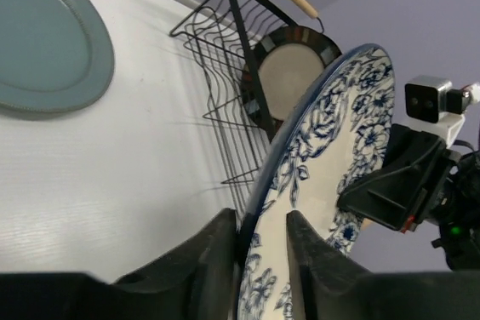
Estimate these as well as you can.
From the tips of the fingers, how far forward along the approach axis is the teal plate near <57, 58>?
Roughly 26.6 cm.
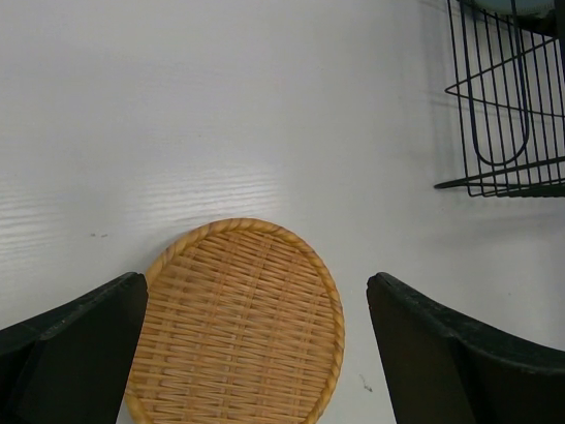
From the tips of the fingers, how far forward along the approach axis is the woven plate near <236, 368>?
Roughly 2.4 cm.
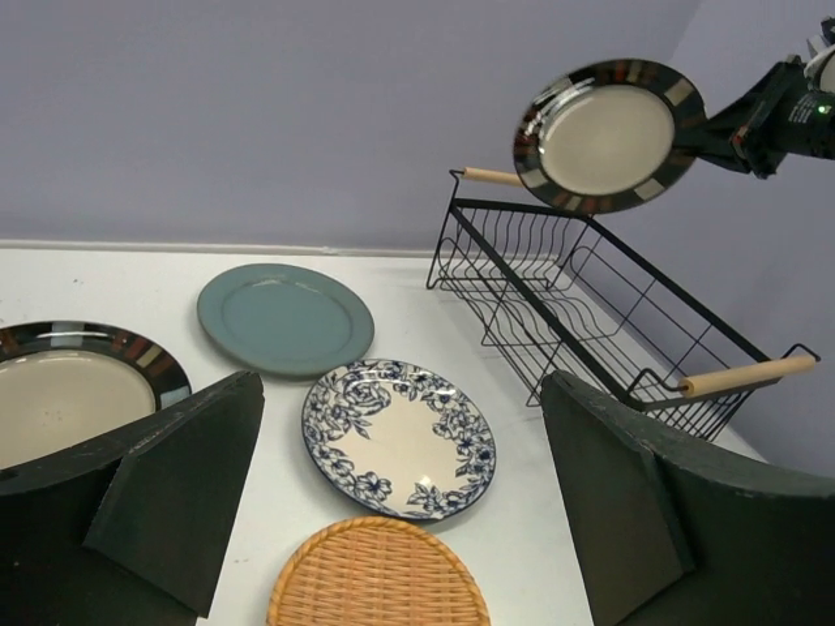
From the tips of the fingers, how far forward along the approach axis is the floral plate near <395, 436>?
Roughly 17.2 cm.
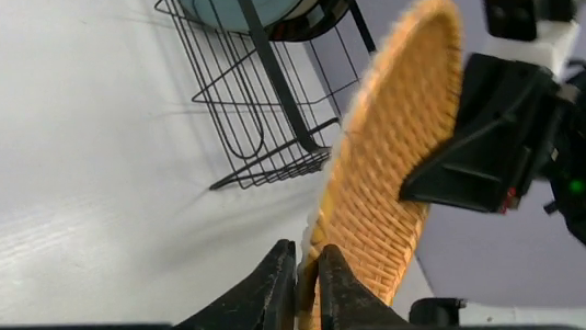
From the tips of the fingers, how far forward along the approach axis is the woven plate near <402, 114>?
Roughly 9.7 cm.
